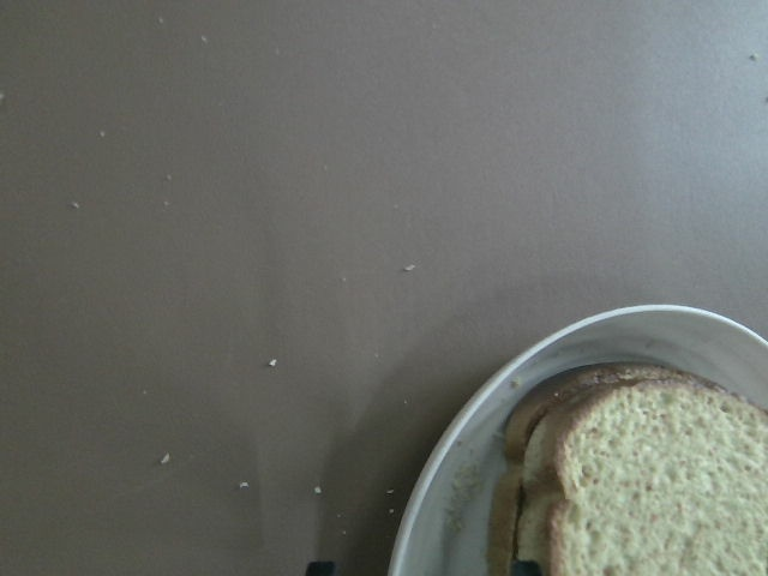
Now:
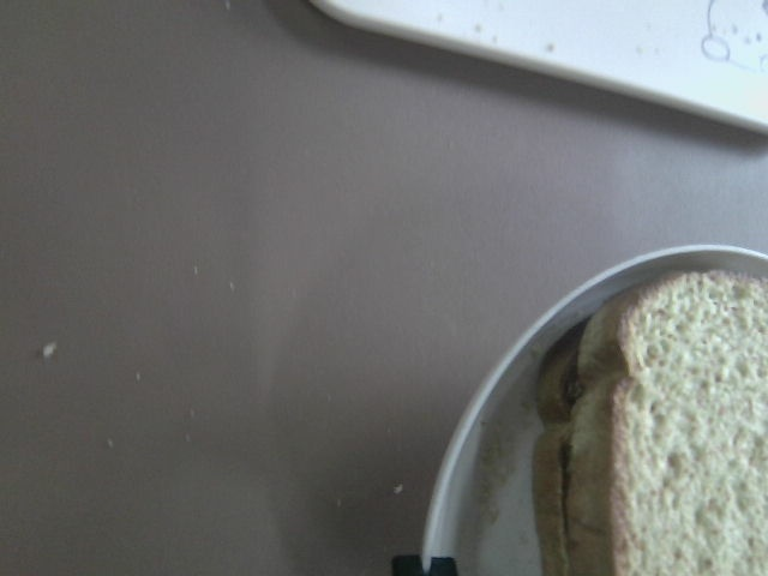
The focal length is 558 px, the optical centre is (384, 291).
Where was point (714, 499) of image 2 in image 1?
out of view
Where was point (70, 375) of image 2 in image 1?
out of view
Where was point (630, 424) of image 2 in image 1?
moved
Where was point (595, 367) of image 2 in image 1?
moved
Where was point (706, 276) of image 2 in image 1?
moved
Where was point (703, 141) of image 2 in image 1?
out of view
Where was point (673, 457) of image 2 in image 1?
moved
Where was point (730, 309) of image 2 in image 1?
moved
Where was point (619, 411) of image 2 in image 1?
moved
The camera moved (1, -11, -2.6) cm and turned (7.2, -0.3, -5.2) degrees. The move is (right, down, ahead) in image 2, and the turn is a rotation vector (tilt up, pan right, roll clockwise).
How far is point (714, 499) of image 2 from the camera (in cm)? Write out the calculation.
Same point in image 1: out of view, so can't triangulate
Depth by eye ≈ 15.2 cm
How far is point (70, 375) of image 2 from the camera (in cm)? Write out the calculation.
Same point in image 1: out of view, so can't triangulate
Depth by eye ≈ 19.9 cm
